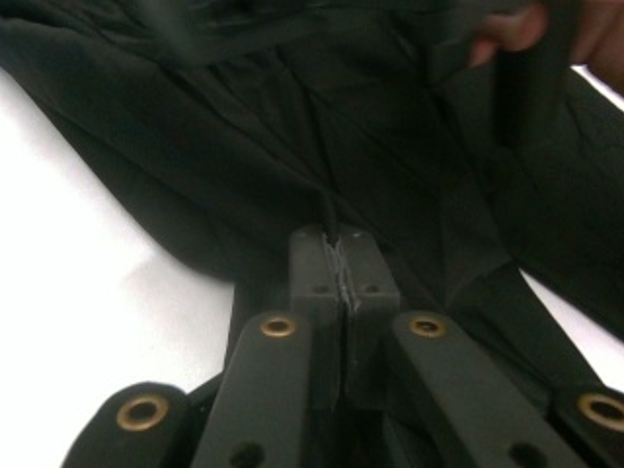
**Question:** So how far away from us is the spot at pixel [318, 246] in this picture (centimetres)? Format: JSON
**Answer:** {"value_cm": 10.1}

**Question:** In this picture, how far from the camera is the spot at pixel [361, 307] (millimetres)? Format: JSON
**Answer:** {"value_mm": 79}

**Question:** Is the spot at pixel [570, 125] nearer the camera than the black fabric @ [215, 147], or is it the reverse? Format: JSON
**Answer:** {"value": "black fabric @ [215, 147]"}

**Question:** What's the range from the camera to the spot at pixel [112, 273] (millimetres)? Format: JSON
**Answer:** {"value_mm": 133}

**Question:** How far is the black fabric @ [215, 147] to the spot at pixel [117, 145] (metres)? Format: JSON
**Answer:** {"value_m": 0.035}

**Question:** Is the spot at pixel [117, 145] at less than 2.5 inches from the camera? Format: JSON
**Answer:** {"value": false}

